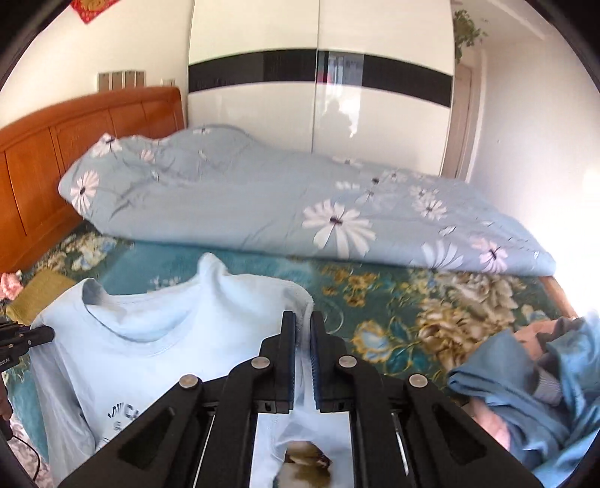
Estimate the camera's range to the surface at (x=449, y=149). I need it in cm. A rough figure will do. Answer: 254 centimeters
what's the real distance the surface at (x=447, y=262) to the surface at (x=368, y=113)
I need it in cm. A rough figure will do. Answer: 137 centimeters
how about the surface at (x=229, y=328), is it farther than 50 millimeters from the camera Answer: yes
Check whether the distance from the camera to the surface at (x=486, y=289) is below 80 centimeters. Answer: yes
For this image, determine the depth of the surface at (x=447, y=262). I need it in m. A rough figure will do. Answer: 0.50 meters
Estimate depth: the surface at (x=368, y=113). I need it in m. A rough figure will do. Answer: 1.37 meters
